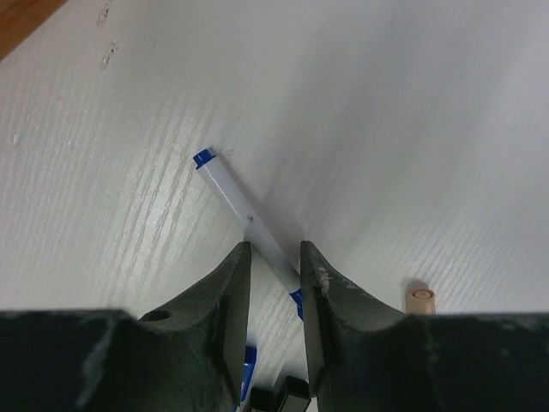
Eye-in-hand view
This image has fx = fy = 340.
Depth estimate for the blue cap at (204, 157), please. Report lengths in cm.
Maybe 13.6 centimetres.
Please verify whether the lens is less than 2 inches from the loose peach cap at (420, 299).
No
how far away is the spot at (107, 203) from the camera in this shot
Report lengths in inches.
I'd say 5.6 inches.
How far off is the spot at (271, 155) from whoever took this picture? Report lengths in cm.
14.0 centimetres from the camera.
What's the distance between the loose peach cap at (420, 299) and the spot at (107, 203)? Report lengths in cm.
Around 14.5 centimetres.
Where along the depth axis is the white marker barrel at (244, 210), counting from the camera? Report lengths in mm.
Maybe 143 millimetres.
